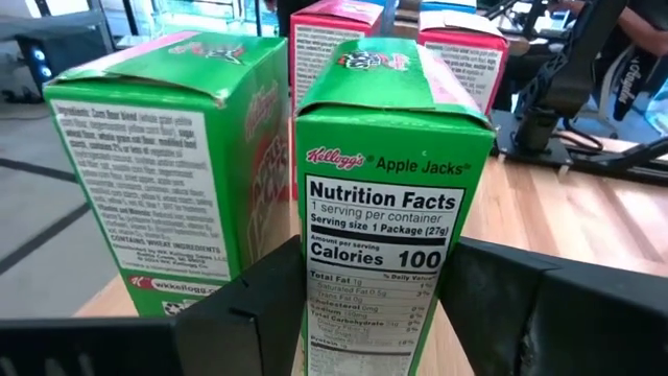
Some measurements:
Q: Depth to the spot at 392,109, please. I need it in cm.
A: About 7.6 centimeters from the camera.
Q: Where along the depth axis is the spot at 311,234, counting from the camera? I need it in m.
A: 0.089 meters, roughly.
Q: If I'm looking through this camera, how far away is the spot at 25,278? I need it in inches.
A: The camera is 51.7 inches from the spot at 25,278.
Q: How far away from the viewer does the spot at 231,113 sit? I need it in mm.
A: 81 millimeters.
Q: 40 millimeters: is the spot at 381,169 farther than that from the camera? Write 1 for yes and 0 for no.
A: 1
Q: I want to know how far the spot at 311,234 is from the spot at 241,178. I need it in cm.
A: The distance is about 2.6 centimeters.
